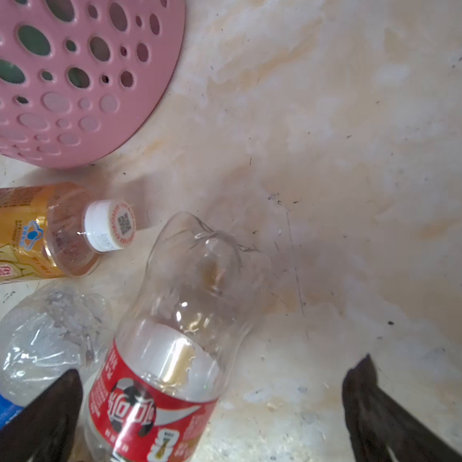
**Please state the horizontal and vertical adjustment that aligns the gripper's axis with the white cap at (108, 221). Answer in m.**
Left 0.061 metres and up 0.023 metres.

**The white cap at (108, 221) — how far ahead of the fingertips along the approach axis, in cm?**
8.5 centimetres.

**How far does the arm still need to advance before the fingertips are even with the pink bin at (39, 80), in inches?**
3.6 inches.

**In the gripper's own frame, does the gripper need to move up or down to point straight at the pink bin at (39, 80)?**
Up.

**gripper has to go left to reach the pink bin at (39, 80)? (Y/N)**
Y.

